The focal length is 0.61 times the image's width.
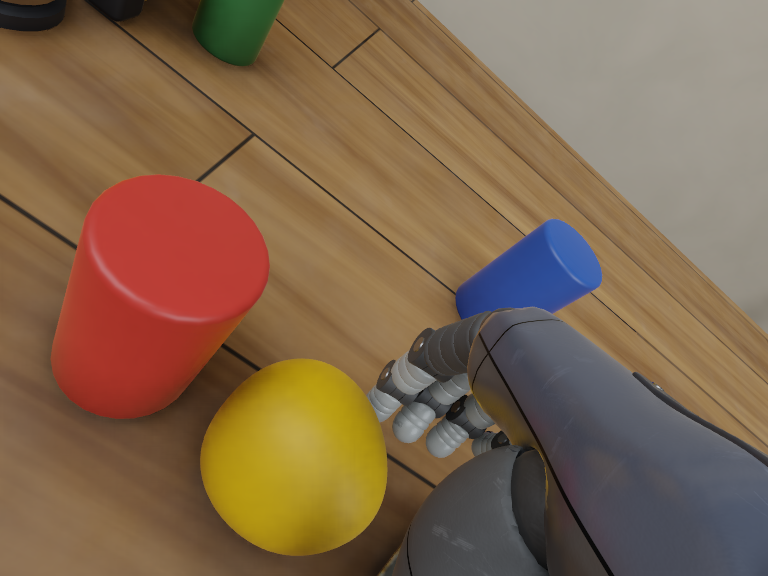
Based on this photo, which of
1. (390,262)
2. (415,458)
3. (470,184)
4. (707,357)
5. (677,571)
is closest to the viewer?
(677,571)

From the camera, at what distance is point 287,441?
0.493 feet

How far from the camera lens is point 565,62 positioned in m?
1.518

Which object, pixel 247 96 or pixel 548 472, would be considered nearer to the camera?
pixel 548 472

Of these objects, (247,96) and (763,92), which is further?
(763,92)

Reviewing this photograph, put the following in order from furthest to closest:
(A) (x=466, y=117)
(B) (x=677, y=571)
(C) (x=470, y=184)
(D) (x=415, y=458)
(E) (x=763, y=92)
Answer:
(E) (x=763, y=92)
(A) (x=466, y=117)
(C) (x=470, y=184)
(D) (x=415, y=458)
(B) (x=677, y=571)

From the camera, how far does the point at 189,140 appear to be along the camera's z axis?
0.897ft

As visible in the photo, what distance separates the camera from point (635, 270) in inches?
23.07

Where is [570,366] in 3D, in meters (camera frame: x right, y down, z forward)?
(0.040, 0.017, 0.103)

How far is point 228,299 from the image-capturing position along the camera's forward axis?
0.136 m

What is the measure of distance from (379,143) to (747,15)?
1.510 meters

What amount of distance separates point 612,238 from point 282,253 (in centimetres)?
47.5

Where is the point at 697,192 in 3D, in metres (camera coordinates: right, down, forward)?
(1.090, -0.332, 1.657)

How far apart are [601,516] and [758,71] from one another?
5.966 ft

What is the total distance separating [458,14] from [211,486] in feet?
5.495

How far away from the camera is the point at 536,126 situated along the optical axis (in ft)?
2.121

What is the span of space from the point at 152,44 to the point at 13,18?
7.3 cm

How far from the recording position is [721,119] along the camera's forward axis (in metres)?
1.496

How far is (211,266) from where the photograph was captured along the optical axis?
138 mm

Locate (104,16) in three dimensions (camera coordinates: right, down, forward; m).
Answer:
(-0.167, -0.162, 0.284)

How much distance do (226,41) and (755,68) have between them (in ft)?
5.478

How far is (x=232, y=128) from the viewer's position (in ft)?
0.981

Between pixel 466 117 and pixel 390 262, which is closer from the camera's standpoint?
pixel 390 262
